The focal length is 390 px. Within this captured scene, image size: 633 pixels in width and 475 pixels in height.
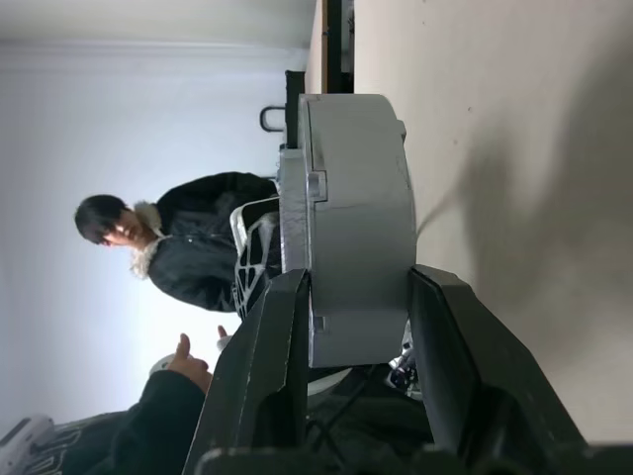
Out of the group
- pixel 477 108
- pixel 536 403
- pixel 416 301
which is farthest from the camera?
pixel 477 108

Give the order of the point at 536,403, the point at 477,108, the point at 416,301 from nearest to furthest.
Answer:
the point at 536,403 → the point at 416,301 → the point at 477,108

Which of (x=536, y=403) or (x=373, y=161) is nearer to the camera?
(x=536, y=403)

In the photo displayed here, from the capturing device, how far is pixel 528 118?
0.162m

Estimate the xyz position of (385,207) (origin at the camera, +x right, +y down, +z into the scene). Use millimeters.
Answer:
(17, -7, 94)

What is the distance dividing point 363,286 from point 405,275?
0.011 metres

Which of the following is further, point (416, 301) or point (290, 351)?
point (416, 301)

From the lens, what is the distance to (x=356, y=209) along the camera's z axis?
9.4 cm

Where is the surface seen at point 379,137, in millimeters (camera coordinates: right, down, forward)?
(18, -27, 104)

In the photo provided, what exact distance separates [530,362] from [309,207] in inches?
2.17

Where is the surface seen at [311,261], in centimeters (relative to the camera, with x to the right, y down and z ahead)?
(0.0, 0.6, 9.7)

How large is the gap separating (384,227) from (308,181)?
21 millimetres

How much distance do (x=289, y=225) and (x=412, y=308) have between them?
1.72 inches

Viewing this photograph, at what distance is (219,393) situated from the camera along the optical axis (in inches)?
2.39

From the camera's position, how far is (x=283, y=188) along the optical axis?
0.383ft

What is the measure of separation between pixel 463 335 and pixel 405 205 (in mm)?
37

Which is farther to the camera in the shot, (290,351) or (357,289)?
(357,289)

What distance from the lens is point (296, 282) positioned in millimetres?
87

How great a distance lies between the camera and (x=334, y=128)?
105 mm

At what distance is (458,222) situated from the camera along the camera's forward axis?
0.229 m

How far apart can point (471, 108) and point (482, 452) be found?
0.190 m

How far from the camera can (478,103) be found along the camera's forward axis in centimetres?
20.3

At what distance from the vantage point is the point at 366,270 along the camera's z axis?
97 millimetres
